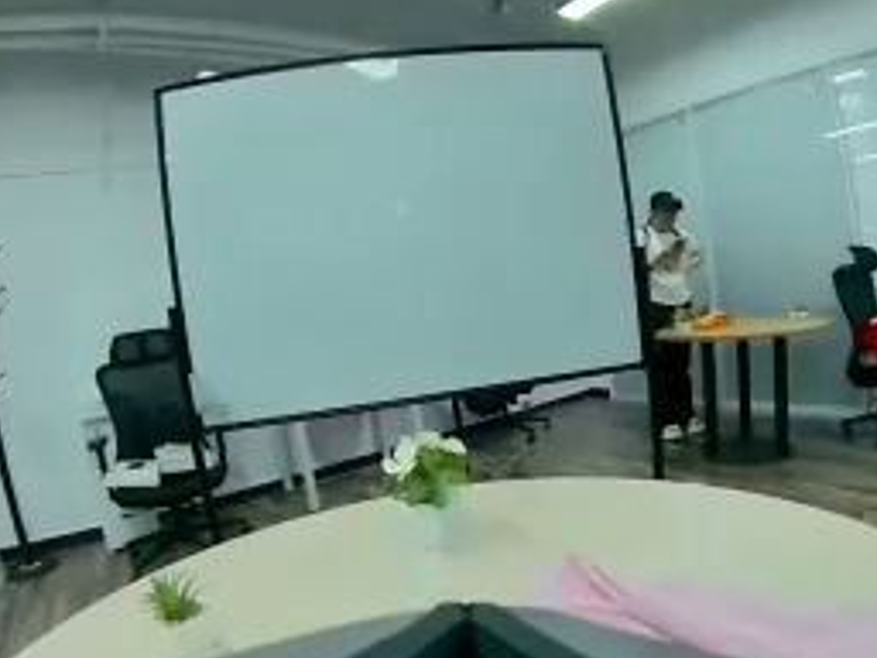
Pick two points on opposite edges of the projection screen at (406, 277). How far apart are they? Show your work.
Real size ≈ 89.6 cm
Opposite edges: (376, 56), (423, 402)
Size in the image = √((423 - 376)² + (402 - 56)²) = 349 px
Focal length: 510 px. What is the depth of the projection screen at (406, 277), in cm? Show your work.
Depth = focal length · real size / size in the image = 510 · 89.6 / 349 = 130.9 cm
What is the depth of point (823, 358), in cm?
292.2
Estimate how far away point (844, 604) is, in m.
0.38
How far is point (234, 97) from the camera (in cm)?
114.4
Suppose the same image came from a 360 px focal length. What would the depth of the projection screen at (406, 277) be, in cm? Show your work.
Depth = focal length · real size / size in the image = 360 · 89.6 / 349 = 92.4 cm
